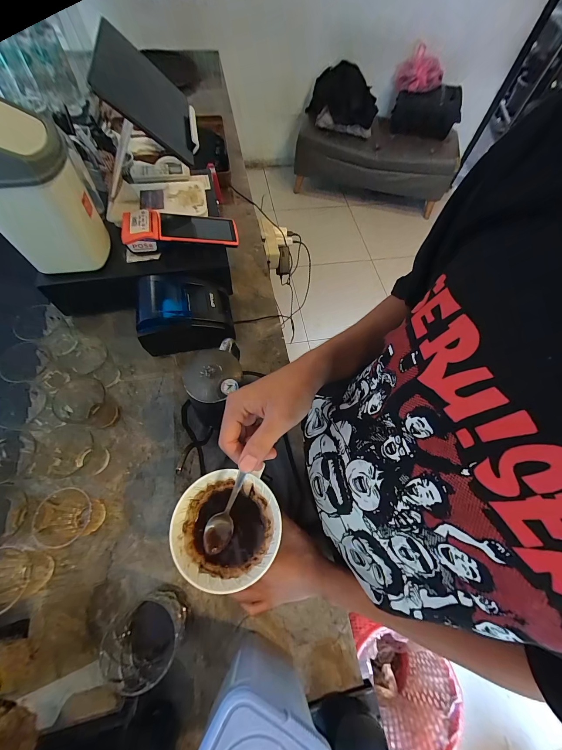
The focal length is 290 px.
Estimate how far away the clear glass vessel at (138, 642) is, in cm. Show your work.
Opposite edges: (105, 679), (185, 602)
Physical size ≈ 14.3 cm
Size in the image = √((185 - 105)² + (679 - 602)²) = 111 px
Depth = focal length × physical size / size in the image = 290 × 14.3 / 111 = 37.4 cm
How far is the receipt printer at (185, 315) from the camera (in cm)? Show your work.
Opposite edges: (136, 316), (232, 317)
Physical size ≈ 19.4 cm
Size in the image = √((232 - 136)² + (317 - 316)²) = 96 px
Depth = focal length × physical size / size in the image = 290 × 19.4 / 96 = 58.6 cm
